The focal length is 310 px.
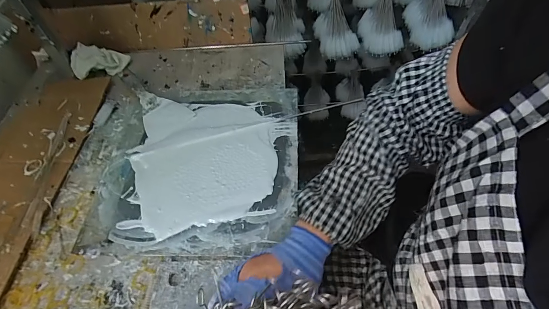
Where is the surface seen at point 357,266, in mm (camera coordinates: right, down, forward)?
(131, 177, 491)

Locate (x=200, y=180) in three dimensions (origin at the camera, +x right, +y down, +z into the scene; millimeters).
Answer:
(-125, 43, 522)

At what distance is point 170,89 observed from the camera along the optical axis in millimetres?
664

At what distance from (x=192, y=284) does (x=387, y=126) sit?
0.334m

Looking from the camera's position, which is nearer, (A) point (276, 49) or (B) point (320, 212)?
(B) point (320, 212)

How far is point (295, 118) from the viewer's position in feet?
1.944

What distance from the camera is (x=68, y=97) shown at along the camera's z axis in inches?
24.98

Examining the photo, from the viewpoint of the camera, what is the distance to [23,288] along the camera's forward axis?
17.15 inches

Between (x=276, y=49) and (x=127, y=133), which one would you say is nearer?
(x=127, y=133)

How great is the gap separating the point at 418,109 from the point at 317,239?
19.2 cm

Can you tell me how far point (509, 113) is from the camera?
213 mm

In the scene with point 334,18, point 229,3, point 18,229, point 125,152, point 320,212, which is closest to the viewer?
point 320,212

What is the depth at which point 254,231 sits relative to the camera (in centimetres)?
46.8

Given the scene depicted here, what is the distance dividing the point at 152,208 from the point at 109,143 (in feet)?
0.591

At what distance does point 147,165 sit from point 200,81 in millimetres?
232

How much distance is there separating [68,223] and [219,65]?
42.8cm

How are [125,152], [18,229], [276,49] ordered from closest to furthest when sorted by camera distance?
[18,229] < [125,152] < [276,49]

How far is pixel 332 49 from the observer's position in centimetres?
91.4

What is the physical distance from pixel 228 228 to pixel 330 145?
1.026 m

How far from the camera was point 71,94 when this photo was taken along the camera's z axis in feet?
2.098

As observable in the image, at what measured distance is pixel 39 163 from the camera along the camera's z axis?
549 mm

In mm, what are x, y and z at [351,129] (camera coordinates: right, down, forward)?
(106, -35, 426)

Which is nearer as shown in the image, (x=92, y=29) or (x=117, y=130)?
(x=117, y=130)
